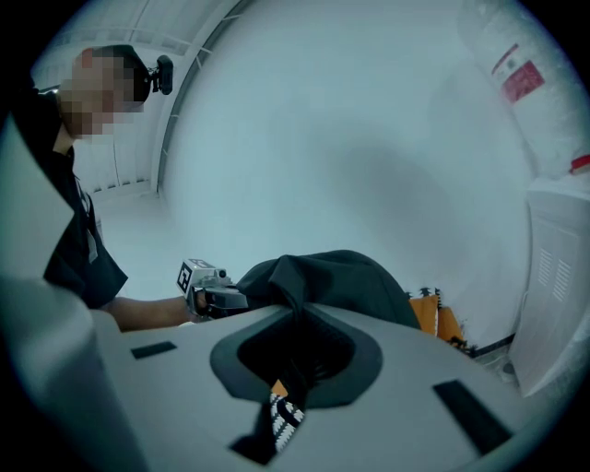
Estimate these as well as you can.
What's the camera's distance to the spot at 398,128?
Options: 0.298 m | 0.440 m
0.298 m
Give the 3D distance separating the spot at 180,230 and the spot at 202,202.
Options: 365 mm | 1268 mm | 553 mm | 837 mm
837 mm
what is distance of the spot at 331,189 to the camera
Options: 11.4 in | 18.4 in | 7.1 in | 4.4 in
18.4 in
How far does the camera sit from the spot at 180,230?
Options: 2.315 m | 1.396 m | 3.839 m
1.396 m
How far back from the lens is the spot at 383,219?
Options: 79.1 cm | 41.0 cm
41.0 cm
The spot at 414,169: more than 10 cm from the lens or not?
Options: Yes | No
Yes
